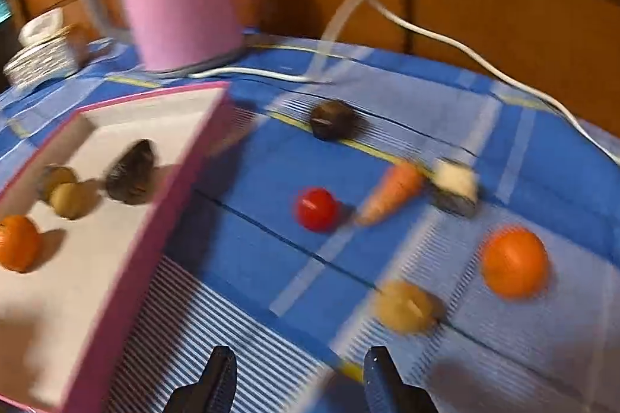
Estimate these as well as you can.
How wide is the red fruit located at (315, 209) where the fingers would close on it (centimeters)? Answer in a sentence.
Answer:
The width of the red fruit located at (315, 209) is 2.5 cm.
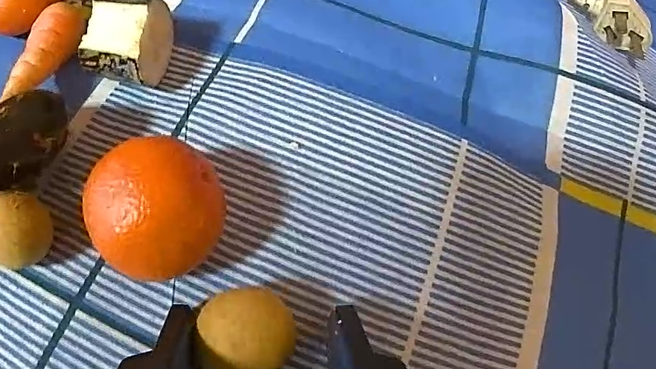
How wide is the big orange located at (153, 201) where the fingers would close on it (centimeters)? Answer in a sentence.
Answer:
The width of the big orange located at (153, 201) is 3.7 cm.
